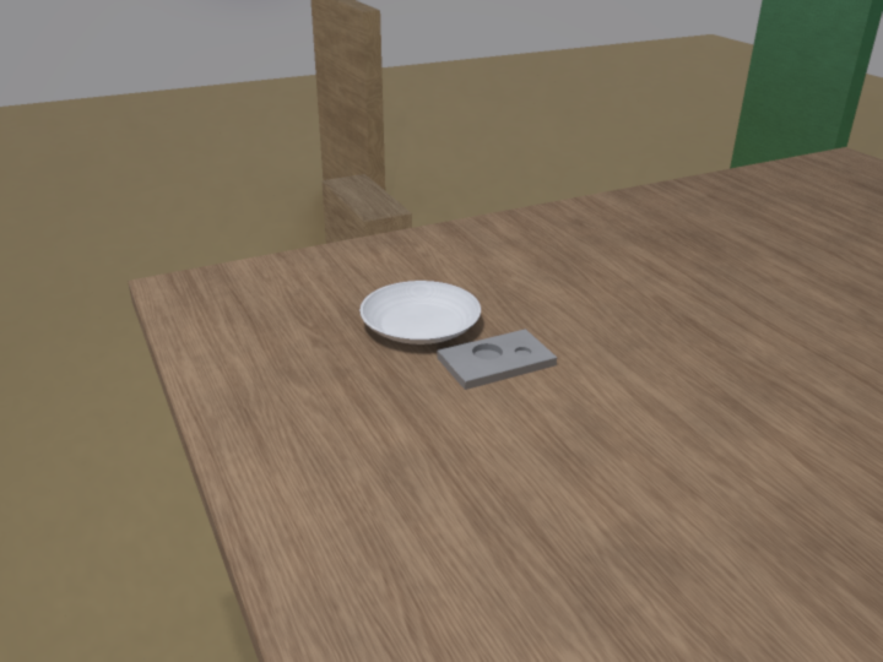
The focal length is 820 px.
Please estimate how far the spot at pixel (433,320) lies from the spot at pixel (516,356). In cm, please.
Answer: 10.5
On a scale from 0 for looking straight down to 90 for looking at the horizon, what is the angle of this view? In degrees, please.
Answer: 60
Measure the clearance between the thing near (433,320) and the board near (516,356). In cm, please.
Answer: 0.9
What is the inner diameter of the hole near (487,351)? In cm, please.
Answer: 2.7
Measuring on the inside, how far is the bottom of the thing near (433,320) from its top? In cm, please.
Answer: 1.6
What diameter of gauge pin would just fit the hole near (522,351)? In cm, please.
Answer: 1.5
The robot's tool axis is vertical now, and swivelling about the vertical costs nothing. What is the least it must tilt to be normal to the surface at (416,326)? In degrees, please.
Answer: 0
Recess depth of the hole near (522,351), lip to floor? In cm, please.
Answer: 0.4
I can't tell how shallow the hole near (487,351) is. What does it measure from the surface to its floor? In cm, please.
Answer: 0.7
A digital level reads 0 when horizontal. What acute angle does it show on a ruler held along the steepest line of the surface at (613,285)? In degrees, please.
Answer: 0
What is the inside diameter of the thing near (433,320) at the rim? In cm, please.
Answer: 11.0
